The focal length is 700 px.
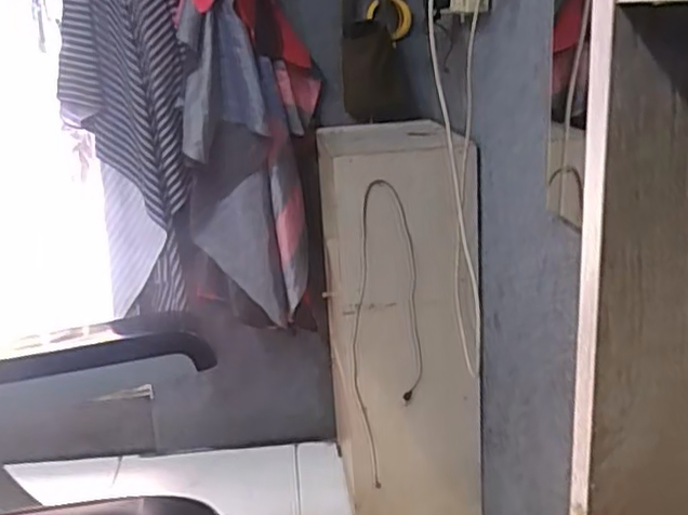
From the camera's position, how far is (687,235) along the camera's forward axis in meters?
0.207

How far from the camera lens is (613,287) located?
21.4 cm

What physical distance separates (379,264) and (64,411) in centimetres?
102.9

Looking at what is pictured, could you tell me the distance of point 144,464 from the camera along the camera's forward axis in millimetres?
1956

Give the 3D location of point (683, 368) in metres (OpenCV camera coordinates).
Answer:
(0.106, 0.034, 0.226)

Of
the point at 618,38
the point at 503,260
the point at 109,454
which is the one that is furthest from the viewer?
the point at 109,454

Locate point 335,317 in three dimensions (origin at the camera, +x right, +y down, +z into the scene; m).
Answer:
(-0.022, 0.152, 1.792)

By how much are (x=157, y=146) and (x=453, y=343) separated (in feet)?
2.493

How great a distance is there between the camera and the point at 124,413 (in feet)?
6.230

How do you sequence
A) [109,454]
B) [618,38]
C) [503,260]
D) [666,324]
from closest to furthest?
1. [618,38]
2. [666,324]
3. [503,260]
4. [109,454]

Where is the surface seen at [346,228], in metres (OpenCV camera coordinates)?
(0.006, -0.070, 1.666)

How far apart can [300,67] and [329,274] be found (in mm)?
525

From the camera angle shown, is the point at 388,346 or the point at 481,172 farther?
the point at 388,346

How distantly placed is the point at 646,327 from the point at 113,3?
4.615 ft

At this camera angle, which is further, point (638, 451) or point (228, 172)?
point (228, 172)

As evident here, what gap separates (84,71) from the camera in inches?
58.87

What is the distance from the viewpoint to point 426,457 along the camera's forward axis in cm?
161.2

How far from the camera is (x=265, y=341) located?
1852 mm

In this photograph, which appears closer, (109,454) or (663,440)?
(663,440)

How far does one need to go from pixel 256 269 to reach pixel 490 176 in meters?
0.602

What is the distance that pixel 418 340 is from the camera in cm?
150.8

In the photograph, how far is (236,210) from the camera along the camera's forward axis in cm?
163.1

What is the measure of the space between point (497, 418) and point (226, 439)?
91.1 cm
